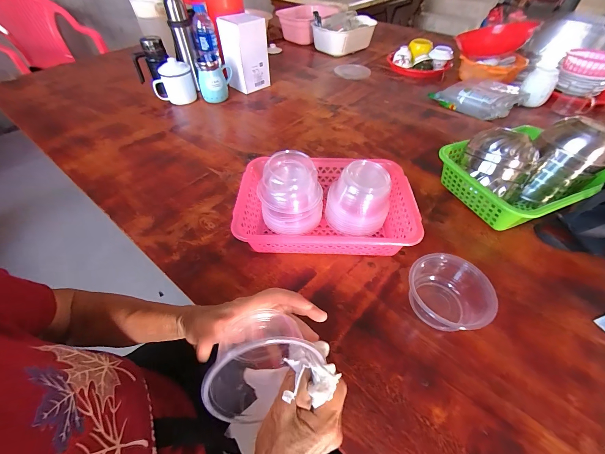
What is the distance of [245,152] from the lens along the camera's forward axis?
2.315 ft

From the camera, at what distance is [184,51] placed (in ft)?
2.85

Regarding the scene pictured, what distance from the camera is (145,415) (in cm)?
28.8

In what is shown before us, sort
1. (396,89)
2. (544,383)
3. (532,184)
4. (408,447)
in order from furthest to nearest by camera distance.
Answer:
(396,89)
(532,184)
(544,383)
(408,447)

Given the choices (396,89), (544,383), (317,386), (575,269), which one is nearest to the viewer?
(317,386)

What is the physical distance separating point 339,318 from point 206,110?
781 millimetres

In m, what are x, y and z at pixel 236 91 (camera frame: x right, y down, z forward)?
(-0.231, -0.472, 0.941)

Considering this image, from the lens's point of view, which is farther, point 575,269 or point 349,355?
point 575,269

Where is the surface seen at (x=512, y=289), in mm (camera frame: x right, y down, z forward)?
(349, 104, 447)

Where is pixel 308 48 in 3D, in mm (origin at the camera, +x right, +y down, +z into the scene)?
(27, -876, 1323)

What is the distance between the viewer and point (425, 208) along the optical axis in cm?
56.4

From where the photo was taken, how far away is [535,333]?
0.40m

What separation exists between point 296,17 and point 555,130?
1.22 metres

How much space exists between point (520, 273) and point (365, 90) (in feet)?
2.53

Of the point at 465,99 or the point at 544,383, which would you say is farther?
the point at 465,99

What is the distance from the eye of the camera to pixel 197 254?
0.49 meters

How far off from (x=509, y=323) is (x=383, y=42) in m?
1.50

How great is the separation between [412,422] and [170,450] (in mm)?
292

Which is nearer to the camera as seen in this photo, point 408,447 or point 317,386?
point 317,386

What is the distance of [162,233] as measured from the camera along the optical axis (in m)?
0.52

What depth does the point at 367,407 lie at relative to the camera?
0.34 meters

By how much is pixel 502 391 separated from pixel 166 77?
3.489ft

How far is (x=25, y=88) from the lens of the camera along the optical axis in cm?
98.4
